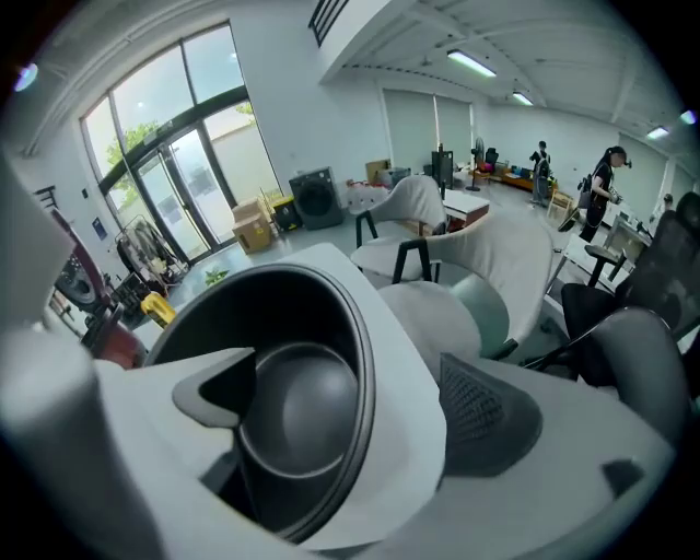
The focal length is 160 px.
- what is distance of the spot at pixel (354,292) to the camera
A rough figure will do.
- 0.3m
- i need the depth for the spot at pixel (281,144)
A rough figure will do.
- 2.3m
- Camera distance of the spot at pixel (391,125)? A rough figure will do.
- 2.7m
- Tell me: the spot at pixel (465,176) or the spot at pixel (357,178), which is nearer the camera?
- The spot at pixel (357,178)
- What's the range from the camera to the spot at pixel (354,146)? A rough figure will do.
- 2.7m
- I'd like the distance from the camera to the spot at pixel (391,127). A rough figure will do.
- 2.8m
